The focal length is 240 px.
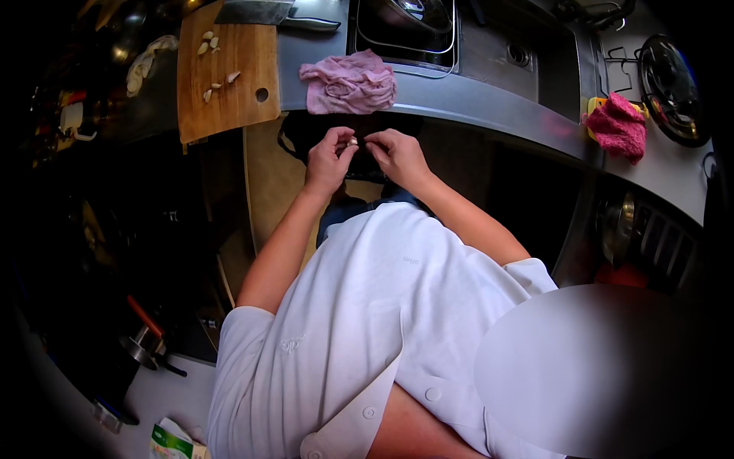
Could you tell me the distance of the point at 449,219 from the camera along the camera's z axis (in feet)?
1.28

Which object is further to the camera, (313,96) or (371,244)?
(313,96)

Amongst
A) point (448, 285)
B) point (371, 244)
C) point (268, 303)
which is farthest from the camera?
point (268, 303)

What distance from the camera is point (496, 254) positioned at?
335mm

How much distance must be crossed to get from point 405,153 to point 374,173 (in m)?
0.18

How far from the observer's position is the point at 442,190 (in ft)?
1.28

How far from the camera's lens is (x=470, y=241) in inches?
14.87

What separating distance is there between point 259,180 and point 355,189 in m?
0.56

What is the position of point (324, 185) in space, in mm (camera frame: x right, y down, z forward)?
(-69, -81, 401)

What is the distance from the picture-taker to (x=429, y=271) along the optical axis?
245 millimetres

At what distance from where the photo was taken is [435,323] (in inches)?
7.34

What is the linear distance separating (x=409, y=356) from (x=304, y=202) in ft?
1.00

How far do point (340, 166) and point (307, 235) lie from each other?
0.443 ft

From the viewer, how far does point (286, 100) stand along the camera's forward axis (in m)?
0.40

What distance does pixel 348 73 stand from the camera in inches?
14.49

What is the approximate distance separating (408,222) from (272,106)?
13.18 inches

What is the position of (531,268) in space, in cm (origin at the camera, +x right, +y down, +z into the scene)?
(24.4, 5.3, 27.4)

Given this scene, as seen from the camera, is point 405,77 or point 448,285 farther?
point 405,77

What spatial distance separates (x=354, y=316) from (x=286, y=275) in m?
0.19

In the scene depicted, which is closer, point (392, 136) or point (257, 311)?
point (257, 311)

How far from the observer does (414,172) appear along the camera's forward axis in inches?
15.36

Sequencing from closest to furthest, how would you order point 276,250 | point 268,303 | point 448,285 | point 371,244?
point 448,285, point 371,244, point 268,303, point 276,250

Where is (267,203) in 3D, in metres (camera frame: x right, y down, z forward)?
(-0.562, -0.169, 1.294)
